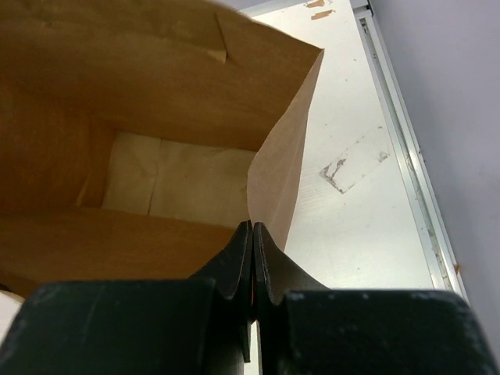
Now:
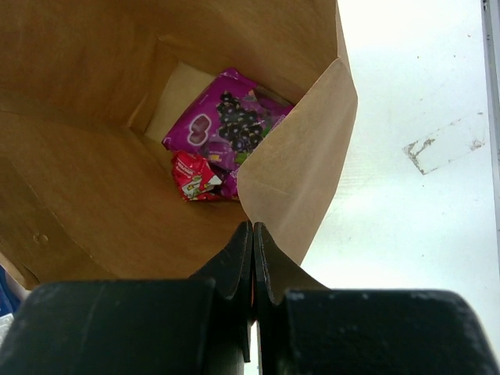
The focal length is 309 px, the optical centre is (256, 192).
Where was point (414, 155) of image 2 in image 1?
[330, 177]
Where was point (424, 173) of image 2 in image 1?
[343, 191]
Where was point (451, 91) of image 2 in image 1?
[350, 112]
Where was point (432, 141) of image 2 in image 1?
[343, 160]
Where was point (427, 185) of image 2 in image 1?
[348, 202]
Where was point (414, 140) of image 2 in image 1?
[327, 163]
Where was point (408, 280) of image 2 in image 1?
hidden
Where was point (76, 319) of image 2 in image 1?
on the gripper
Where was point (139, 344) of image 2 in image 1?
on the gripper
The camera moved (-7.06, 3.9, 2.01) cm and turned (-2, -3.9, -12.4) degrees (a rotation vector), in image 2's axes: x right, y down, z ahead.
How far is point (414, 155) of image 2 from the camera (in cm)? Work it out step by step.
Same point in image 1: (330, 177)
Lens distortion: small
Without the rotation = (330, 177) rotated by (2, 3.9, 12.4) degrees = (355, 185)
Parallax in x = 355 - 414 = -59 px
Pixels from centre = 355 - 256 = 99 px
Depth = (focal length * move right - pixels from centre * move ahead) / parallax = (309 * (-7.06) - 99 * 2.01) / (-59) = (-2181.54 - 198.99) / (-59) = -2380.53 / (-59) = 40.3 cm
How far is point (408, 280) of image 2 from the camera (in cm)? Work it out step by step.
Same point in image 1: hidden, so can't triangulate
Depth ~ 39.1 cm
